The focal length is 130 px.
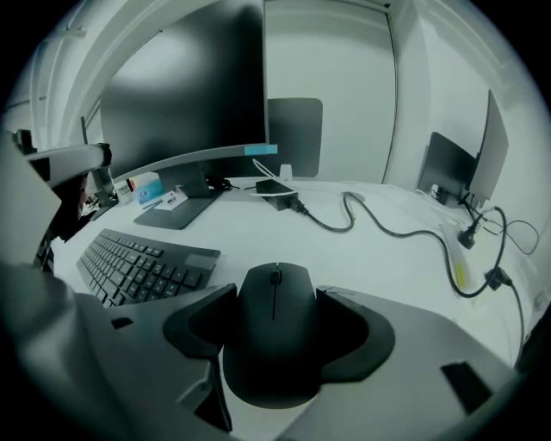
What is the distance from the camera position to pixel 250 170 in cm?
38.5

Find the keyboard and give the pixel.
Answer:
(139, 263)

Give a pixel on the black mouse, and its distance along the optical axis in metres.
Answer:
(274, 328), 0.071 metres

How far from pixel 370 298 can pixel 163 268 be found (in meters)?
0.204

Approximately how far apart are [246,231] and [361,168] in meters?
0.658

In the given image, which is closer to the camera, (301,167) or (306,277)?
(306,277)

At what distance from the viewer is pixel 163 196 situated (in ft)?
0.866

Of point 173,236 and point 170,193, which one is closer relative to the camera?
point 173,236

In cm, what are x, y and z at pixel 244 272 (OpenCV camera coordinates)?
(-4.0, 6.1, 14.6)

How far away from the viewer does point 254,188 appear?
374 mm

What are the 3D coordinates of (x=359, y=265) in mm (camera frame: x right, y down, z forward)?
(102, 55, 142)

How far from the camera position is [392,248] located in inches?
6.18

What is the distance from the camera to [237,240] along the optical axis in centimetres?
19.2

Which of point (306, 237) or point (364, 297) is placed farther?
point (306, 237)

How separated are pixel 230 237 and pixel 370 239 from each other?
22.2 centimetres

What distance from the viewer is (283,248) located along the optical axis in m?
0.176

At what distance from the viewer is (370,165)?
551 mm

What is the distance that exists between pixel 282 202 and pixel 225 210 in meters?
0.123

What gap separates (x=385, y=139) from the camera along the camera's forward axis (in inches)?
18.43
